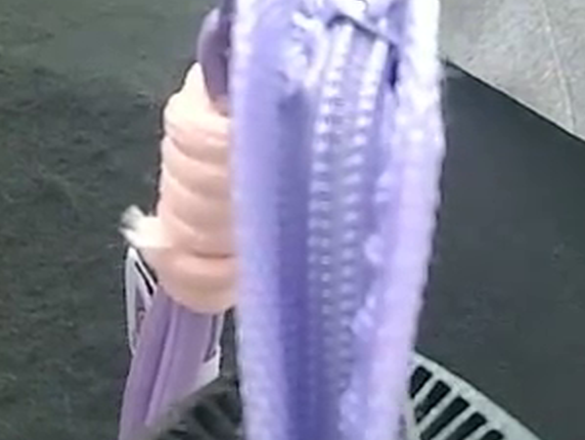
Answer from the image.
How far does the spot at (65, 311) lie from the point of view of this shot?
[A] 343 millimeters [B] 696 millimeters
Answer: A
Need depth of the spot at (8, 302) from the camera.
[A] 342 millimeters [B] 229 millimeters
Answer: A
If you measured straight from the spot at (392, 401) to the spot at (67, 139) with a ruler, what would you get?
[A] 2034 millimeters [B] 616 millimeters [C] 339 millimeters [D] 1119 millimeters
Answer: C
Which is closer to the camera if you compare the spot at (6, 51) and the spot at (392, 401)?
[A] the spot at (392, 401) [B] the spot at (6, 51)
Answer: A
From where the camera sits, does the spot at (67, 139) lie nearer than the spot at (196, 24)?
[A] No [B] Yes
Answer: B
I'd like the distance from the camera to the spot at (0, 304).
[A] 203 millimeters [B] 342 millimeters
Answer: B
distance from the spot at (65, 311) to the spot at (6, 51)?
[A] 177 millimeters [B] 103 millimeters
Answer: A
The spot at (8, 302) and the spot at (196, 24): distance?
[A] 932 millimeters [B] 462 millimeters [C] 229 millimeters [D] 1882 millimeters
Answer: C
